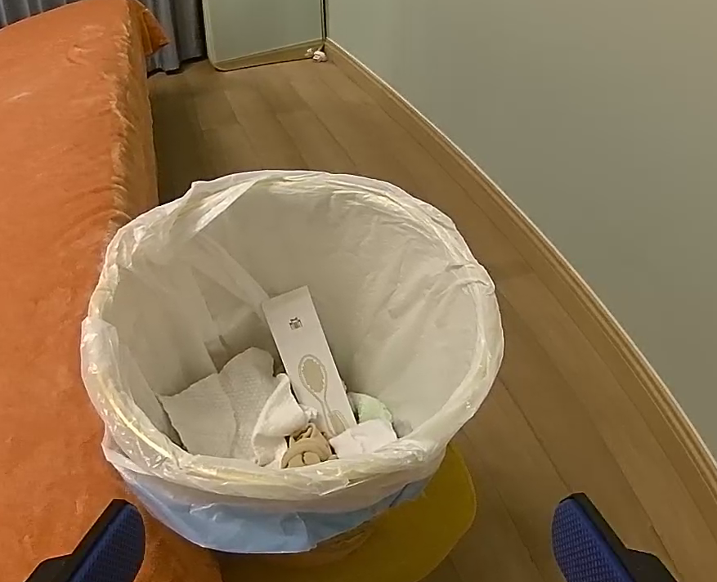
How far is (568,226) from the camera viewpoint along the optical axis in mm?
1015

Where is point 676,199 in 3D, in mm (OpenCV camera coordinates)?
(534, -172, 731)

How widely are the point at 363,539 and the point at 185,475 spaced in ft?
0.868

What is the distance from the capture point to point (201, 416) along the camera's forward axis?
1.223 ft

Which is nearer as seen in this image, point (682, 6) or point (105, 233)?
point (105, 233)

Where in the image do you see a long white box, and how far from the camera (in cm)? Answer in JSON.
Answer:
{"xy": [306, 346], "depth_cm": 43.9}

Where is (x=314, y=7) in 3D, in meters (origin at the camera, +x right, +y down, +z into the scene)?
(-0.180, -1.229, 1.940)

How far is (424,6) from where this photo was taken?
1.281m

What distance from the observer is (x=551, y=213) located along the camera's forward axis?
3.468 ft

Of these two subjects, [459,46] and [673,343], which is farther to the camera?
[459,46]

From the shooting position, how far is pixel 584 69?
33.16 inches

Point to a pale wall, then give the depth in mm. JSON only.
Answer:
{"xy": [674, 101], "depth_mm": 677}

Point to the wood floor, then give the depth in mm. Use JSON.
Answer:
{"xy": [511, 469], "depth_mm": 780}

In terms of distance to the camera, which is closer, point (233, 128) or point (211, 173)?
point (211, 173)

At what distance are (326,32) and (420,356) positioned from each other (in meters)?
2.010

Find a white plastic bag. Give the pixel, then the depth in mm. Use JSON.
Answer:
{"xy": [151, 273], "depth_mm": 330}

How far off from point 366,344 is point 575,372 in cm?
63.2

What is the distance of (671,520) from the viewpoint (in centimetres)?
70.9

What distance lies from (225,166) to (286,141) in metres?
0.215

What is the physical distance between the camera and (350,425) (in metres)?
0.443

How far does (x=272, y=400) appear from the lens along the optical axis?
1.329 ft
